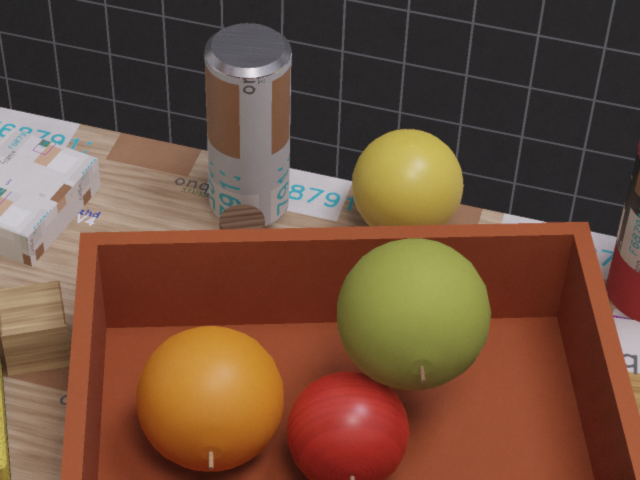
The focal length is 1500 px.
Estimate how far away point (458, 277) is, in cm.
78.4
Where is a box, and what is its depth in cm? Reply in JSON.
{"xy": [40, 193], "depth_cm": 96.7}
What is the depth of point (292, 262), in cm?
88.5
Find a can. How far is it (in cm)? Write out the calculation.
Location: (248, 119)
Edge pixels: (245, 203), (248, 23)
Apparent size = √((248 − 245)² + (203 − 23)²) = 180 px
Real size ≈ 11.8 cm
Depth = focal length × real size ÷ apparent size = 1500 × 11.8 ÷ 180 = 98.3 cm
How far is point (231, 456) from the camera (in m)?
0.806
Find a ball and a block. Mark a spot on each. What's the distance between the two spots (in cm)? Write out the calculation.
Ball: pixel (407, 180), depth ≈ 93.3 cm
Block: pixel (34, 328), depth ≈ 87.0 cm
Gap in the image plane ≈ 23.8 cm
Depth gap = 93.3 − 87.0 = 6.3 cm
Straight-line distance = √(gap in the image plane² + depth gap²) = √(23.8² + 6.3²) = 24.6 cm
